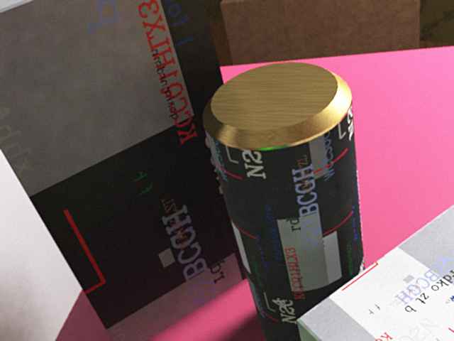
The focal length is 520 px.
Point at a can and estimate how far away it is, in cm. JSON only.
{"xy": [289, 186], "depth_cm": 17.6}
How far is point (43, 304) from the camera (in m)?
0.731
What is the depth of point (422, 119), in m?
0.377
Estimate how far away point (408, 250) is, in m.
0.187
